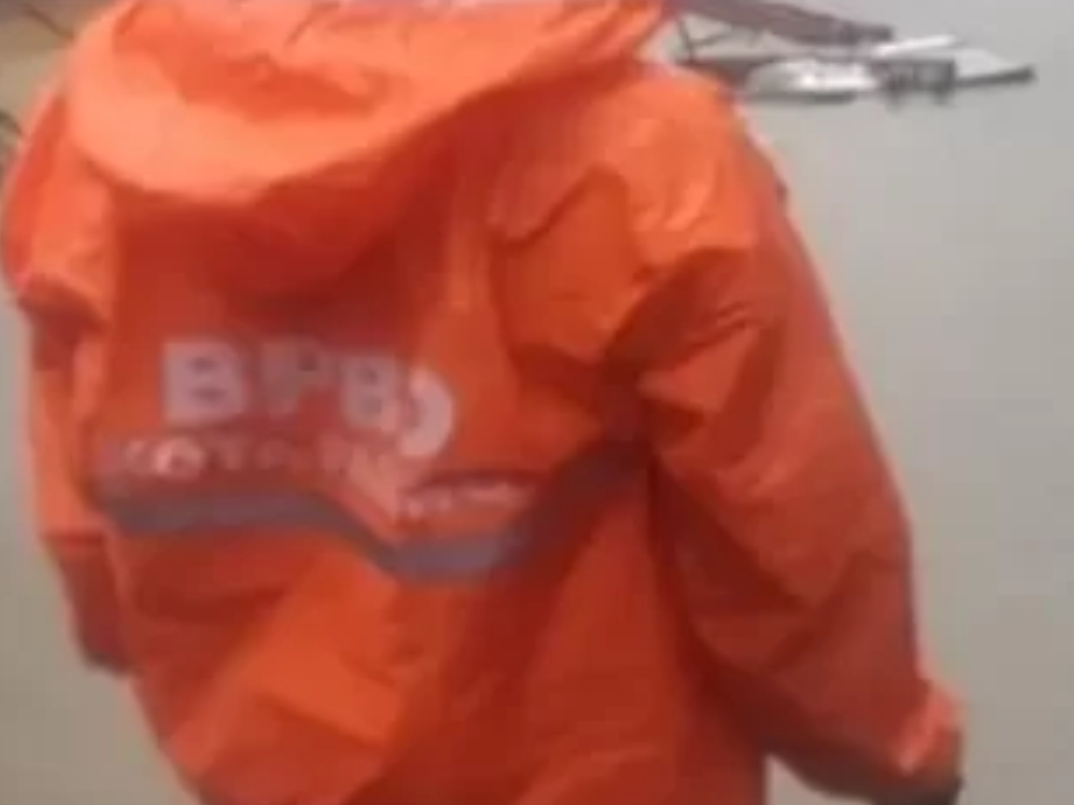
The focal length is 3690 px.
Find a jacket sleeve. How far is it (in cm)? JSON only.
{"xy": [778, 495], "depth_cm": 251.2}
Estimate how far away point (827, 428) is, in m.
2.53
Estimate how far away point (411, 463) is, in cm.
255.7
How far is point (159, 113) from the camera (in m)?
2.54
